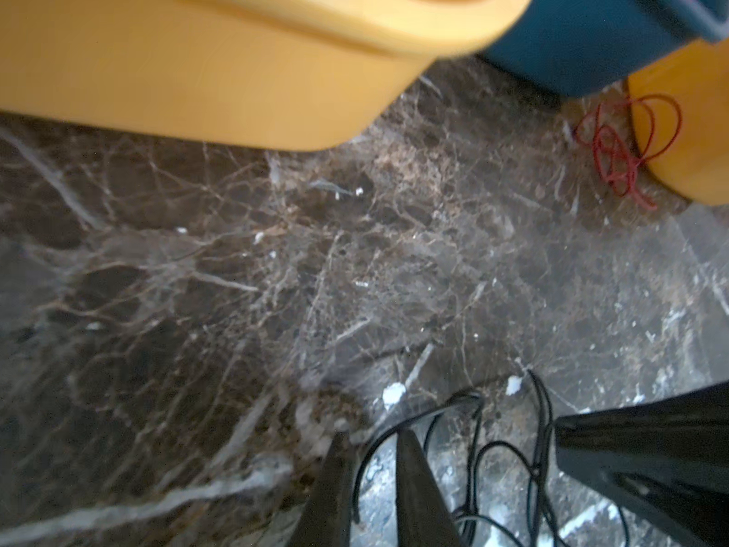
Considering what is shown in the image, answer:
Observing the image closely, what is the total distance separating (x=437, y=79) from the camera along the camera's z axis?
14.1 centimetres

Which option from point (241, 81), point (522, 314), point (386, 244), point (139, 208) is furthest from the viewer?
point (522, 314)

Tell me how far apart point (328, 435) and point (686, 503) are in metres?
0.13

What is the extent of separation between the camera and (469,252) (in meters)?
0.14

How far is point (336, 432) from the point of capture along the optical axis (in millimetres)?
100

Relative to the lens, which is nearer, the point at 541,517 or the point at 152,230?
the point at 152,230

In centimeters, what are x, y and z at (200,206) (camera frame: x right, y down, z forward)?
(-4.7, -1.8, 9.1)

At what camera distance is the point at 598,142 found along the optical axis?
0.651ft

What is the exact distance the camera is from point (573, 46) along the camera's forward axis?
138mm

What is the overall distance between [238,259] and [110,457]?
5.4cm

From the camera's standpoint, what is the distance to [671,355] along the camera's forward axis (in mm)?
209

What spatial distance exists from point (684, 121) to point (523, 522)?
0.25m

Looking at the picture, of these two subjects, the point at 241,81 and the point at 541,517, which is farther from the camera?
the point at 541,517

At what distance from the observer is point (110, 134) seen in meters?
0.08

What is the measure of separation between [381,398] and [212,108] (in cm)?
9.4

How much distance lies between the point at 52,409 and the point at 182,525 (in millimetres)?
40

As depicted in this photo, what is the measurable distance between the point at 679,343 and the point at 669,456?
0.18 meters

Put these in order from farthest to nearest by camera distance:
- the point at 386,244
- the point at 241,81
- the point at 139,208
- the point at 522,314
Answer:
the point at 522,314 > the point at 386,244 > the point at 139,208 > the point at 241,81

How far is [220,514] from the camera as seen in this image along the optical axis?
0.08 m

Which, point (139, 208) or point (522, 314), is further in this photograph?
point (522, 314)

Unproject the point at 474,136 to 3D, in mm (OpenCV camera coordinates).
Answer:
(53, -62, 147)

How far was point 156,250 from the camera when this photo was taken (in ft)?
0.28

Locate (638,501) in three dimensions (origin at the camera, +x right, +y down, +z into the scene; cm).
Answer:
(9.8, 7.6, 10.6)
